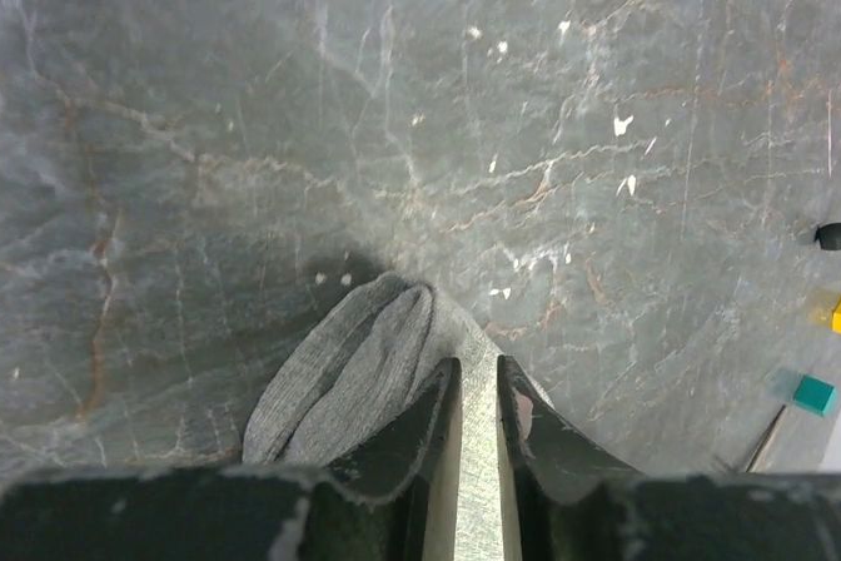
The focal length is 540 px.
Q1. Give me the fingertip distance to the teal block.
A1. ~445 mm

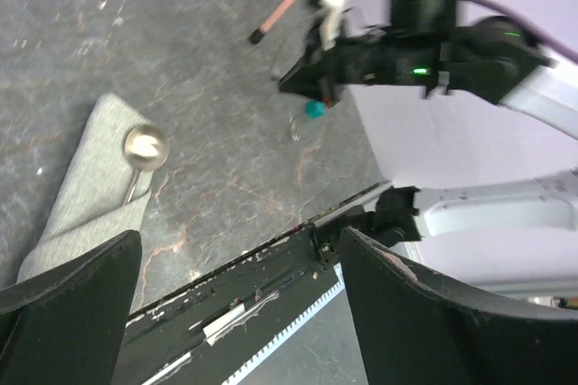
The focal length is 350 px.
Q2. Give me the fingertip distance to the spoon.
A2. ~265 mm

